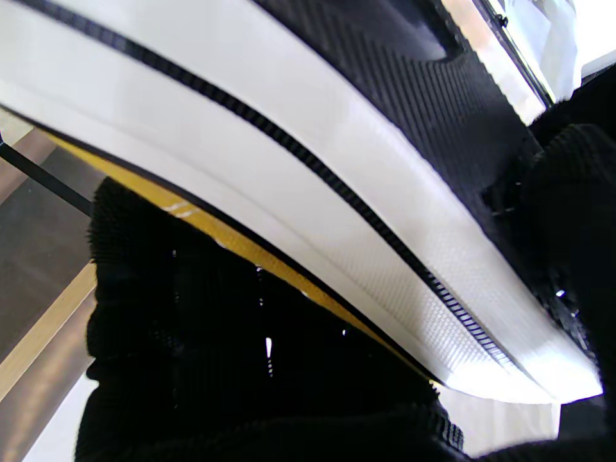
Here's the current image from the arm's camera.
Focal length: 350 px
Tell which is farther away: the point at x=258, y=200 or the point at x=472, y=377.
The point at x=472, y=377

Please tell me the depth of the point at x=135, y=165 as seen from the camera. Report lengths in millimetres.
62 mm

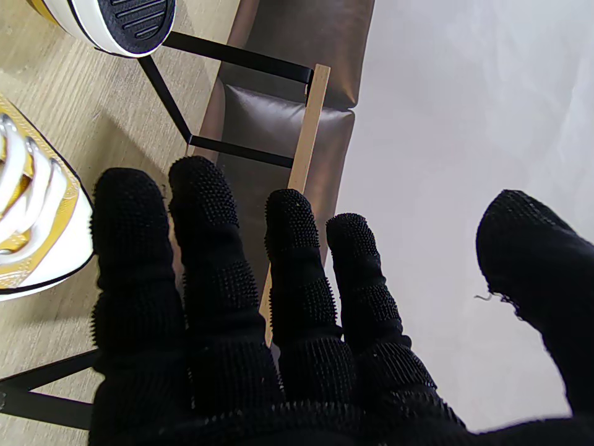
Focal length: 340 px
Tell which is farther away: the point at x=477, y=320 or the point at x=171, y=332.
The point at x=477, y=320

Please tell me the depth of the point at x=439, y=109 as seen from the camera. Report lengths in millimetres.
517 mm

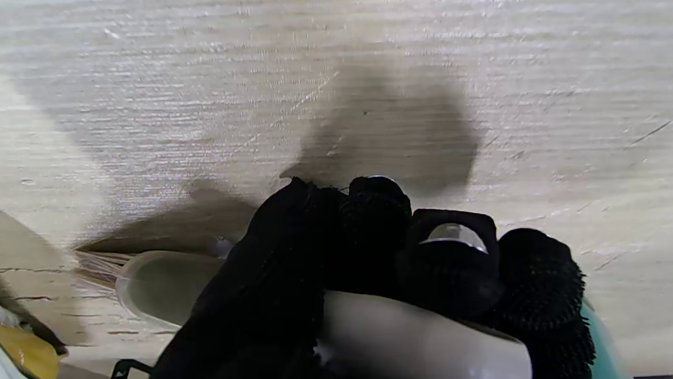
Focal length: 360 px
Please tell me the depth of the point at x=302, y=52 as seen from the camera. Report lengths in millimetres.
82 mm

